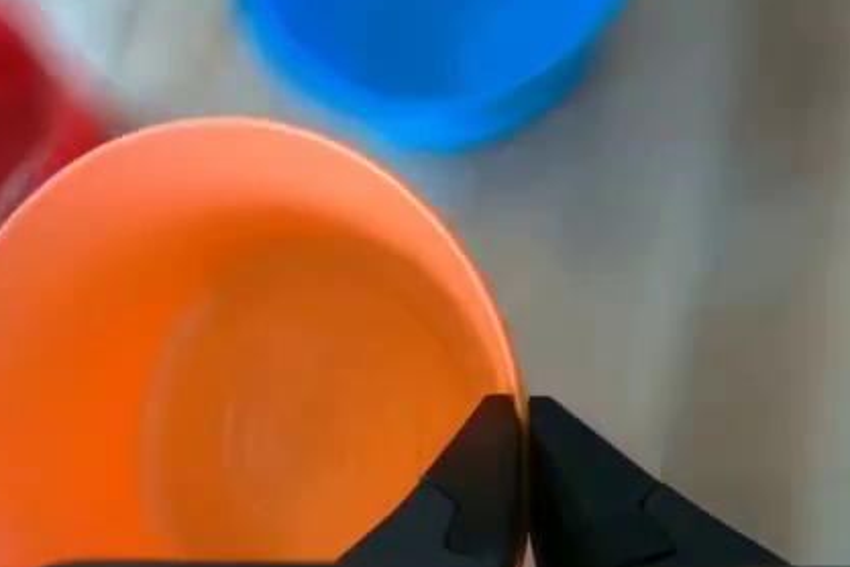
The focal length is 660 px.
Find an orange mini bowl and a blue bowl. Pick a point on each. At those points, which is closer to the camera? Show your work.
Orange mini bowl: pixel (223, 355), depth ~ 14.3 cm
Blue bowl: pixel (435, 35), depth ~ 21.7 cm
Compare the depths: 14.3 < 21.7
Closer to the camera: orange mini bowl
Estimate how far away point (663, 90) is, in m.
0.201
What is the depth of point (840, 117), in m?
0.189
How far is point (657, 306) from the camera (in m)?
0.188
